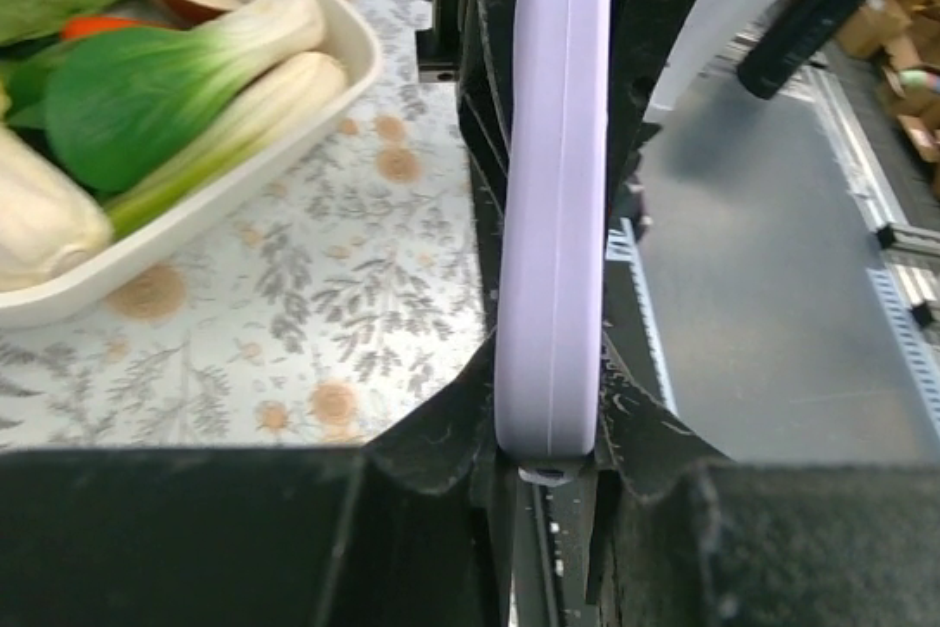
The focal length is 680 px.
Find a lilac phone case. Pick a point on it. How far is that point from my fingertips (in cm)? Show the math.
Where the fingertips would meet: at (546, 342), depth ≈ 14.9 cm
Lilac phone case: at (555, 221), depth ≈ 8.0 cm
Forward = object depth − fingertip depth = 8.0 − 14.9 = -6.9 cm
Right of the fingertips ≈ 0.2 cm
Down from the fingertips ≈ -2.3 cm
Total distance = √(forward² + right² + down²) = √((-6.9)² + 0.2² + (-2.3)²) = 7.3 cm
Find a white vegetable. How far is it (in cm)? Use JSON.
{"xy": [52, 223], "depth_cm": 34.3}
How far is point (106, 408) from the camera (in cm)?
39.0
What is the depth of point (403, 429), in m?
0.09
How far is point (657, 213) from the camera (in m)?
0.69
